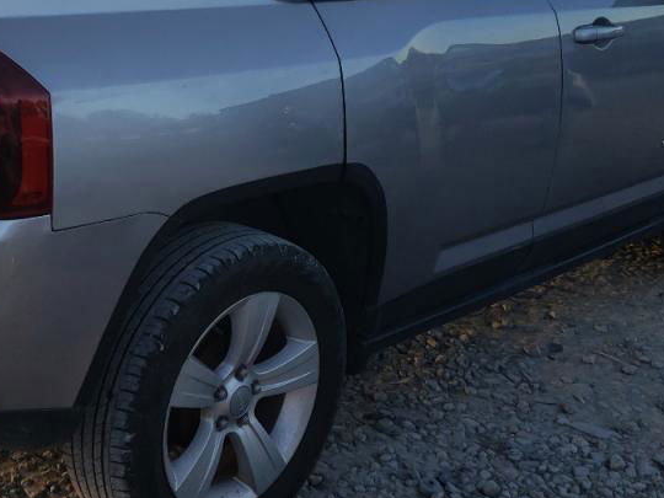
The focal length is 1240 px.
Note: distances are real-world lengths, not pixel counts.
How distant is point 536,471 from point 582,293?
153 centimetres

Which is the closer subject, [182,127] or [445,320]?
[182,127]

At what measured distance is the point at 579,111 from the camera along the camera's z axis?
392 centimetres

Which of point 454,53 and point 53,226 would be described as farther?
point 454,53

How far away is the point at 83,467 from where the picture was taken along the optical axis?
2.78 m

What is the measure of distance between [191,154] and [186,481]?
789 mm

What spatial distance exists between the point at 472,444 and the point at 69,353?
1.61 m

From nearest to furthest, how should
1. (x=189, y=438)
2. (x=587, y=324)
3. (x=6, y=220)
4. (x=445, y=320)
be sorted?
(x=6, y=220) < (x=189, y=438) < (x=445, y=320) < (x=587, y=324)

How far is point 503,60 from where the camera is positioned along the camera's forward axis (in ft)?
11.6

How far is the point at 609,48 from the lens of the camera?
402 cm

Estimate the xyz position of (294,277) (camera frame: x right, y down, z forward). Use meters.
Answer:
(-0.09, 0.07, 2.97)

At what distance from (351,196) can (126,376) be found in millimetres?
821

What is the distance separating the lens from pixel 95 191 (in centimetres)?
246

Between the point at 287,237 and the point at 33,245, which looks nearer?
the point at 33,245

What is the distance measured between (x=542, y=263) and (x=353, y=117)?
1287 millimetres

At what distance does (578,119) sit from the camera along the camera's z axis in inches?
155

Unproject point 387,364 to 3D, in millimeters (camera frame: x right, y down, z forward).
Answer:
(181, 382, 4268)

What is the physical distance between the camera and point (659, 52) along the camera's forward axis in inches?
170

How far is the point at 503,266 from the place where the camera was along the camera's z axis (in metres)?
3.88

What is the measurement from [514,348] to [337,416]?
92 centimetres

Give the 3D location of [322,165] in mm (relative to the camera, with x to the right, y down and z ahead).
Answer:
(-23, -201, 2987)

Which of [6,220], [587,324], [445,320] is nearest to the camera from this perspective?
[6,220]

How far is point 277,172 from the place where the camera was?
2876 mm
